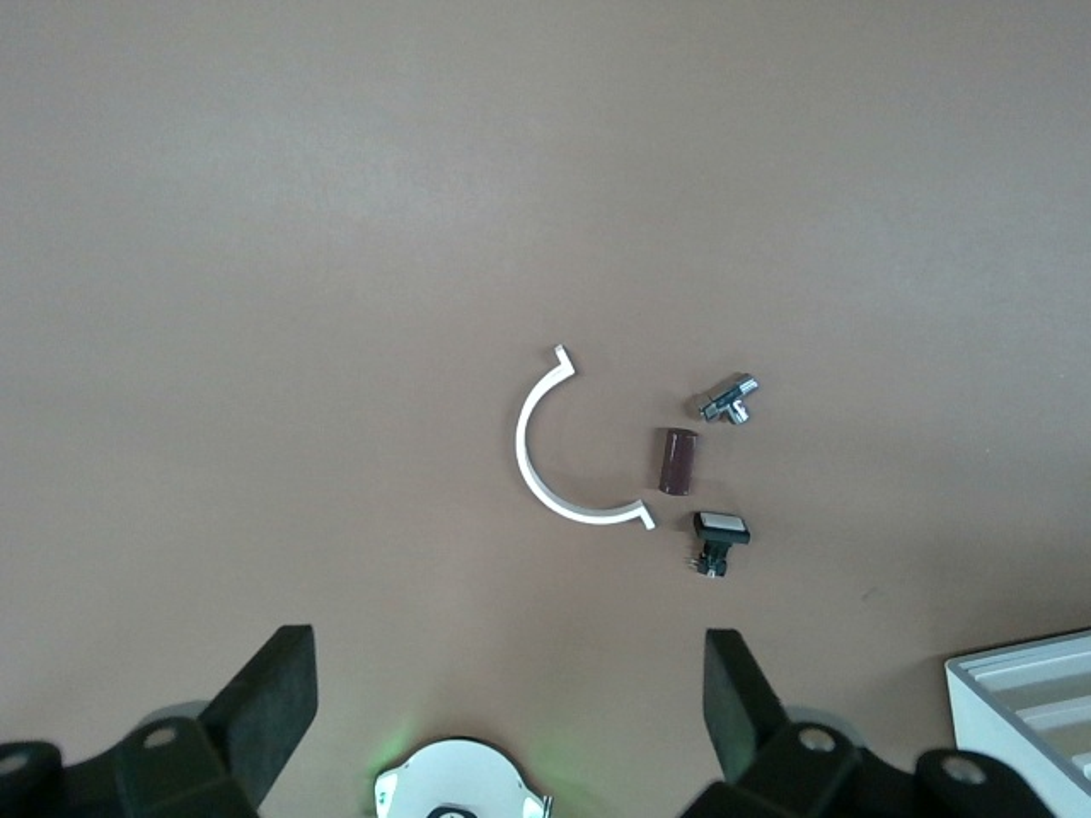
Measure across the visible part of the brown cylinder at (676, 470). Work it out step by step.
Physical size: about 6.5 cm
Edge pixels: (672, 495), (683, 429)
Size in the image = sqrt((683 - 672)^2 + (495 - 429)^2) = 67 px
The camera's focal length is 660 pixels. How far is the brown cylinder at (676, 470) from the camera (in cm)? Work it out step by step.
Distance = focal length * physical size / size in the image = 660 * 6.5 / 67 = 64.0 cm
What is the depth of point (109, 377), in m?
0.649
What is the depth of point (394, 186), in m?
0.609
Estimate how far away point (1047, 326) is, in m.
0.626
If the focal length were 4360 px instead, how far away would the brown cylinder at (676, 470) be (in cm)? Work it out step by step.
Distance = focal length * physical size / size in the image = 4360 * 6.5 / 67 = 423.0 cm
